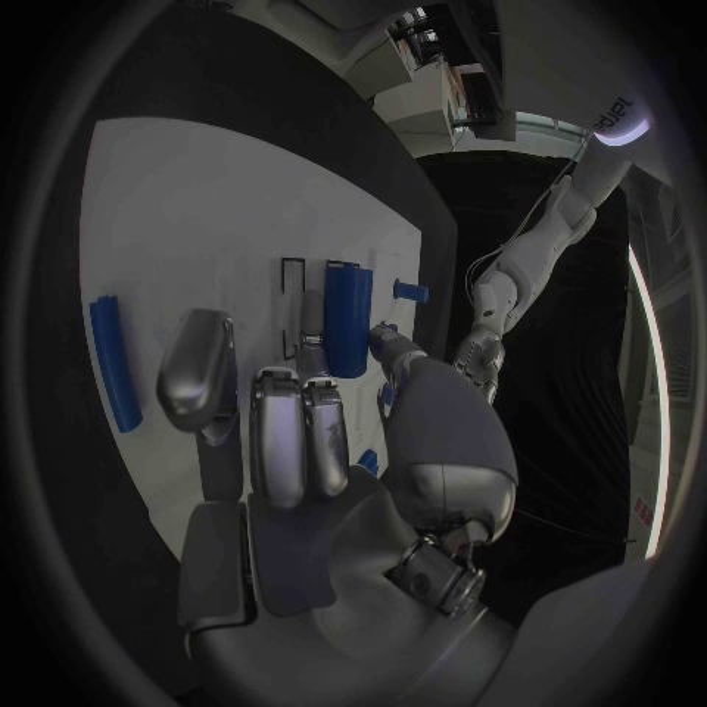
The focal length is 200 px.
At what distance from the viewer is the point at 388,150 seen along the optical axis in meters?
0.201

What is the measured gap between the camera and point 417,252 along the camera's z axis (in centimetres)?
30.8

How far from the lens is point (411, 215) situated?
274 mm

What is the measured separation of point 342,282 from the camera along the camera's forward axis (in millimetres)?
137

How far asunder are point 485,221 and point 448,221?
2.698 feet

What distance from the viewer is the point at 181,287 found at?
81 millimetres

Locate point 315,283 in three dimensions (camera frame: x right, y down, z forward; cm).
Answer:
(-2.6, -4.4, 15.4)

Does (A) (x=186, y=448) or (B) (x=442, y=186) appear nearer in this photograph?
(A) (x=186, y=448)

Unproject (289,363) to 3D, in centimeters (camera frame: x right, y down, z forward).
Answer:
(-4.4, 0.7, 14.5)

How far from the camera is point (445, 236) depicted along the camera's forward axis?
1.474 feet

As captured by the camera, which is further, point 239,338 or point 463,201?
point 463,201

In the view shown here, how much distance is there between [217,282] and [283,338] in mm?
52

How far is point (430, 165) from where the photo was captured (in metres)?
1.067

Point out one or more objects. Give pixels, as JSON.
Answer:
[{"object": "upright blue block", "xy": [348, 315]}, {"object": "blue bar", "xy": [111, 361]}]

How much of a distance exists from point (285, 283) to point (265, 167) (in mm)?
66

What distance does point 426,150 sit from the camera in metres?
1.061

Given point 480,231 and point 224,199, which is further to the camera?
point 480,231

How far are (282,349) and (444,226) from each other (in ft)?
1.571
